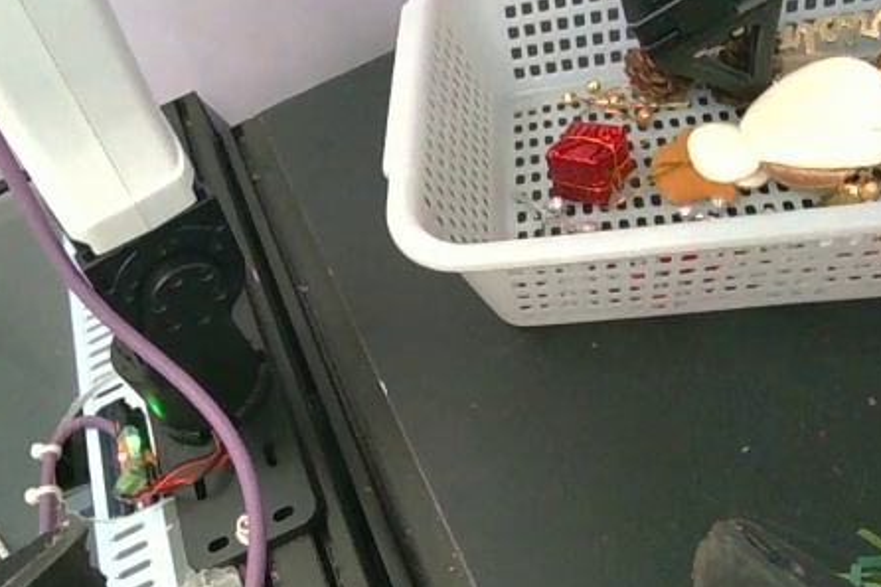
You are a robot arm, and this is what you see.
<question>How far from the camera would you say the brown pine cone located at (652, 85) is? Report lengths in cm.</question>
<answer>45.5 centimeters</answer>
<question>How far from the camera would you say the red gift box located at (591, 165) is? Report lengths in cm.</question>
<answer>43.1 centimeters</answer>
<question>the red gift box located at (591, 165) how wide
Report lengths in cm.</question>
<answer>5.1 centimeters</answer>
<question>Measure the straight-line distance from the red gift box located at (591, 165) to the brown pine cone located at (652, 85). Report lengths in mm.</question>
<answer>71 millimeters</answer>
